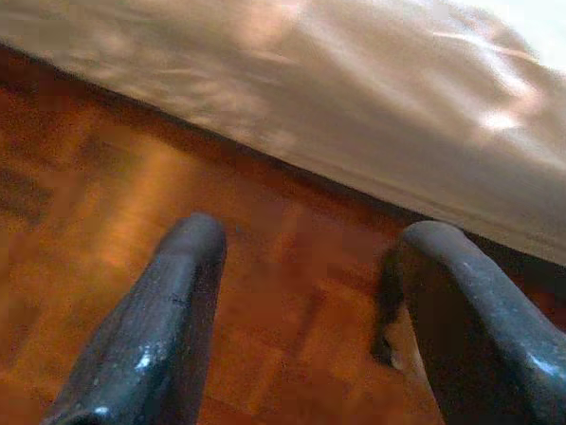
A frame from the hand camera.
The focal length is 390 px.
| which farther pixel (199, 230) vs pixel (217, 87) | Pixel (217, 87) |
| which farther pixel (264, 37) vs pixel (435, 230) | Pixel (264, 37) |
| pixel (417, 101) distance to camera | 299 mm |
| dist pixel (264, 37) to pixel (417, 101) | 133 mm |
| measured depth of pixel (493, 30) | 262 mm |
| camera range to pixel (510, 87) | 273 mm |
